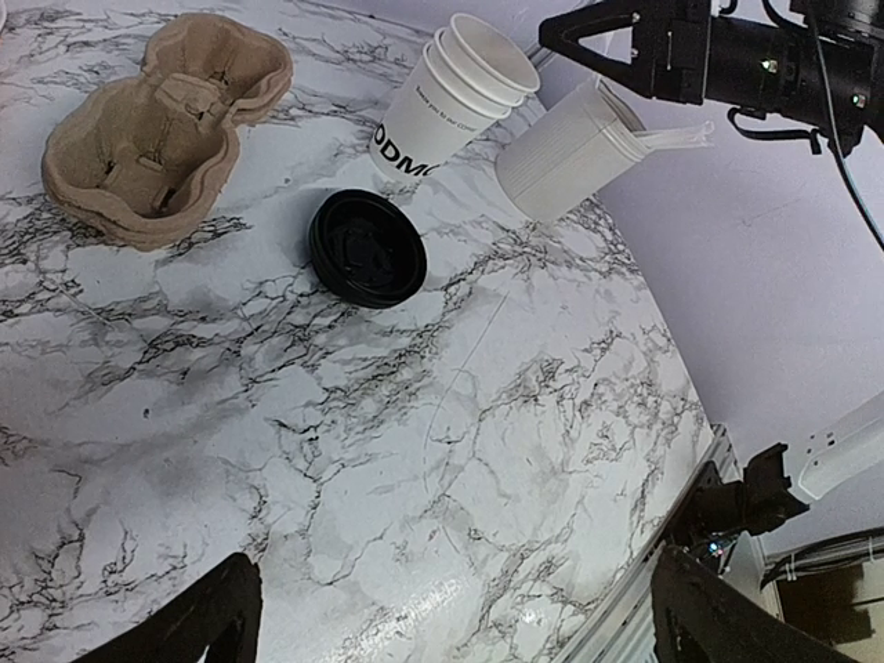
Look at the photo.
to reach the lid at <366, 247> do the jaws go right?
no
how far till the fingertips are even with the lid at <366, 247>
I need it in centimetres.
27.1 centimetres
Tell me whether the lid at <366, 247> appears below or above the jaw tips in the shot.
above
